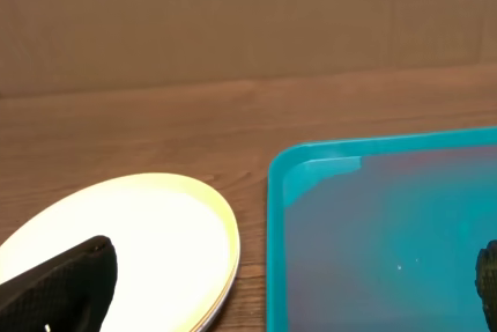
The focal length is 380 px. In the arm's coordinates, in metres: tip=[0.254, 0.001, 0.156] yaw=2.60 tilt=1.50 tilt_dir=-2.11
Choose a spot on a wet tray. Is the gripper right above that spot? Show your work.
Wet tray: at (391, 205)
Where the gripper would land: below the picture
Offset right in the picture ≈ 0.075 m
Offset up in the picture ≈ 0.195 m
Picture right, in the arm's axes = (cos(yaw), sin(yaw)) = (cos(2.60), sin(2.60)) = (-0.857, 0.516)
Picture up, in the arm's axes = (-sin(yaw), cos(yaw)) = (-0.516, -0.857)
Move = offset right * picture right + offset up * picture up = 0.075 * (-0.857, 0.516) + 0.195 * (-0.516, -0.857) = (-0.165, -0.128) m
Target = tip + move = (0.254, 0.001) + (-0.165, -0.128) = (0.089, -0.127) m
Length of the move = sqrt((-0.165)^2 + (-0.128)^2) = 0.209 m
Lined up (within 0.02 m)? 0.209 >= 0.02, so no
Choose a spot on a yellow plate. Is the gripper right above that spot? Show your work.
Yellow plate: at (164, 216)
Where the gripper would land: below the picture
Offset right in the picture ≈ -0.130 m
Offset up in the picture ≈ 0.185 m
Picture right, in the arm's axes = (cos(yaw), sin(yaw)) = (cos(2.60), sin(2.60)) = (-0.857, 0.516)
Picture up, in the arm's axes = (-sin(yaw), cos(yaw)) = (-0.516, -0.857)
Move = offset right * picture right + offset up * picture up = -0.130 * (-0.857, 0.516) + 0.185 * (-0.516, -0.857) = (0.016, -0.226) m
Target = tip + move = (0.254, 0.001) + (0.016, -0.226) = (0.270, -0.225) m
Length of the move = sqrt(0.016^2 + (-0.226)^2) = 0.227 m
Lined up (within 0.02 m)? 0.227 >= 0.02, so no
